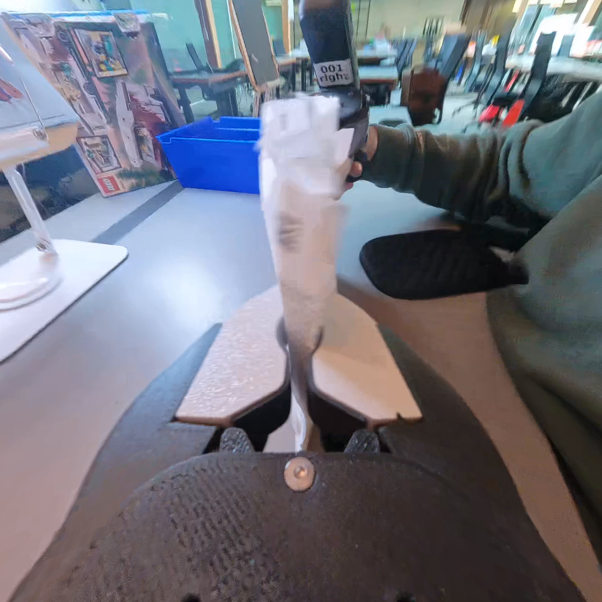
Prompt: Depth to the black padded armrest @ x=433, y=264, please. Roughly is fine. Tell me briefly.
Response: Approximately 33 cm.

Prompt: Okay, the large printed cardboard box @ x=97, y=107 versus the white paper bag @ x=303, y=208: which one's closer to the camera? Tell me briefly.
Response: The white paper bag is closest.

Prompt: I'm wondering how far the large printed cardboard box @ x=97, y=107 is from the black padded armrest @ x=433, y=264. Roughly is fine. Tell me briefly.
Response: 65 cm or so.

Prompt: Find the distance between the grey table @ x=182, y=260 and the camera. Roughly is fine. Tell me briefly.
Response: The depth is 38 cm.

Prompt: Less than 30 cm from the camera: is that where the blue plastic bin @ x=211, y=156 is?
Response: no

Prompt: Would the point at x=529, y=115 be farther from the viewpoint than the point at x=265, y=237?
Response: yes

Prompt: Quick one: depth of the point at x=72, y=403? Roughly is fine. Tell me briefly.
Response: Its depth is about 23 cm.

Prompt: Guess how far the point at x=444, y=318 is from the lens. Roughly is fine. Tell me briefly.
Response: The depth is 29 cm.

